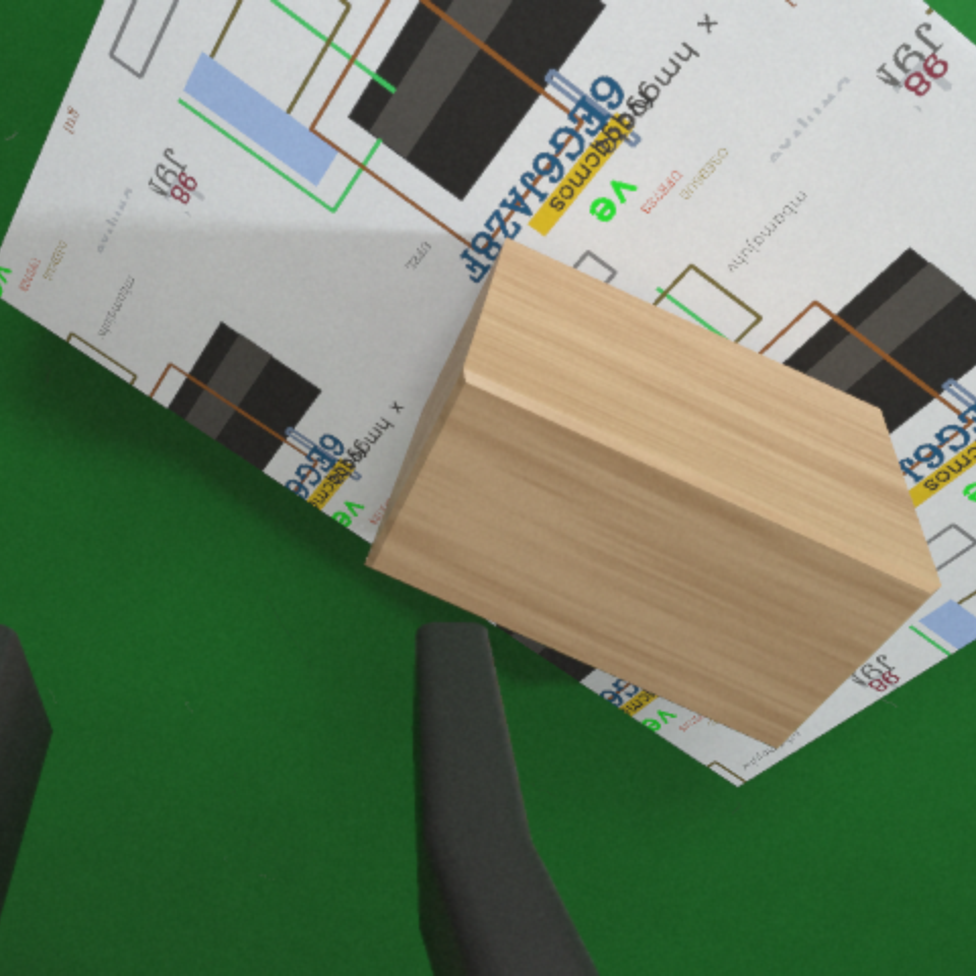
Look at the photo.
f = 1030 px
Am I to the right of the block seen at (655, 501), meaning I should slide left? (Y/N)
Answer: N
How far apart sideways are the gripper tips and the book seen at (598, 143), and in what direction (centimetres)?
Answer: 6 centimetres right
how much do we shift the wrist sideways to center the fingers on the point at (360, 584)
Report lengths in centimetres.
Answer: 1 centimetre right
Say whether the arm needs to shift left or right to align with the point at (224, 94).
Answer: Left
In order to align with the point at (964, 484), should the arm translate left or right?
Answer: Right
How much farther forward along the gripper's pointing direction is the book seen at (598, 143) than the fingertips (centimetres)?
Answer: 13 centimetres
